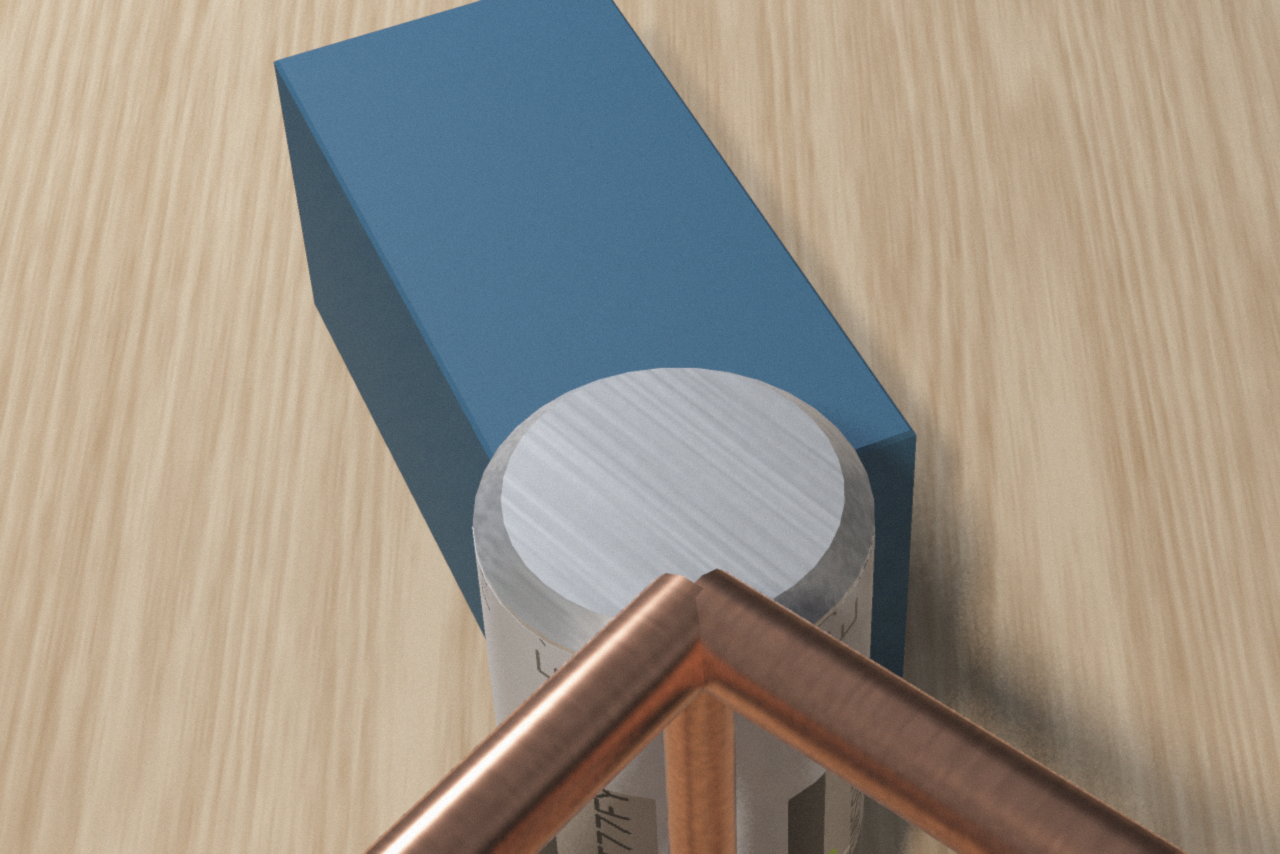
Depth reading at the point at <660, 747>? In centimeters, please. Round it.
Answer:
36
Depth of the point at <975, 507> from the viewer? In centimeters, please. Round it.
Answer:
53
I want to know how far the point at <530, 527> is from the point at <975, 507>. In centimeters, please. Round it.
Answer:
19
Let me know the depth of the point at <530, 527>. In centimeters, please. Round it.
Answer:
36
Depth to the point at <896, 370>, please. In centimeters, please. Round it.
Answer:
56
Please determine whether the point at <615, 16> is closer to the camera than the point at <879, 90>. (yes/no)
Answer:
Yes
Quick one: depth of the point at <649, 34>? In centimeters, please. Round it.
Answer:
64
